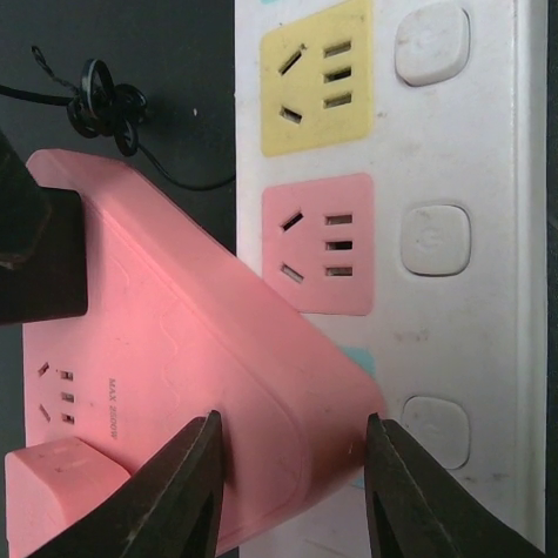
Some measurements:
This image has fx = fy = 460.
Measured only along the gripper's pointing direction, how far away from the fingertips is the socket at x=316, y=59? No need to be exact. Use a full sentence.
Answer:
The axial distance from the jaws to the socket at x=316, y=59 is 2 in.
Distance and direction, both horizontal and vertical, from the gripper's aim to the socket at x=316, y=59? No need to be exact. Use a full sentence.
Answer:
Lining the jaws up with the socket at x=316, y=59 requires a translation of 0 in to the right and 3 in up.
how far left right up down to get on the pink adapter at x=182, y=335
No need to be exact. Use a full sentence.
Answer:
Depth aside, aligning with the pink adapter at x=182, y=335 needs a move of 1 in to the left and 1 in up.
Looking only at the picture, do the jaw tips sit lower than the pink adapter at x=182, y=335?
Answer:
Yes.
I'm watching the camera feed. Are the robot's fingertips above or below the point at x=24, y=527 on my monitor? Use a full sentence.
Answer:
The robot's fingertips appear above the point at x=24, y=527 in the shot.
